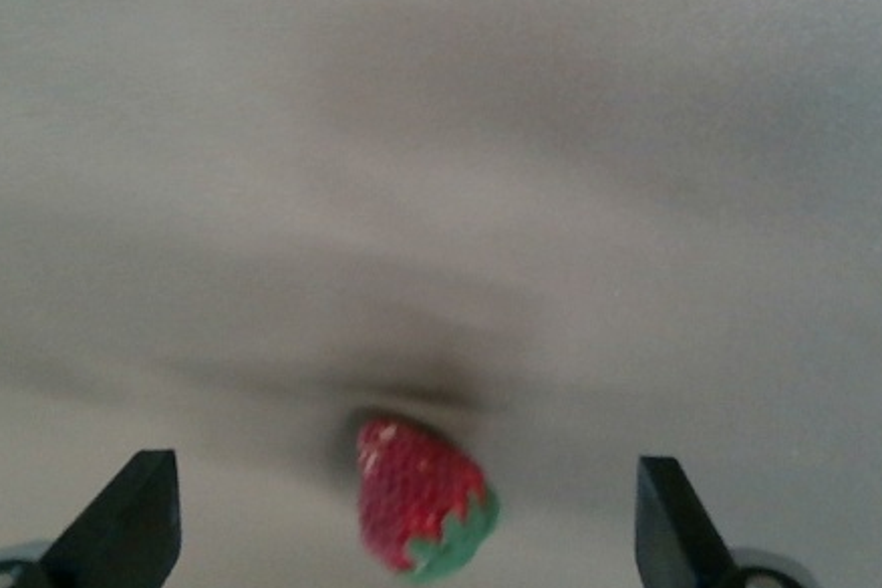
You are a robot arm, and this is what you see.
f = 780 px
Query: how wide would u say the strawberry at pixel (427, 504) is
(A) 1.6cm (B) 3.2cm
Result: (B)
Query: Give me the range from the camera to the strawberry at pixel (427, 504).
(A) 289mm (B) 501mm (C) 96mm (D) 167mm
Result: (D)
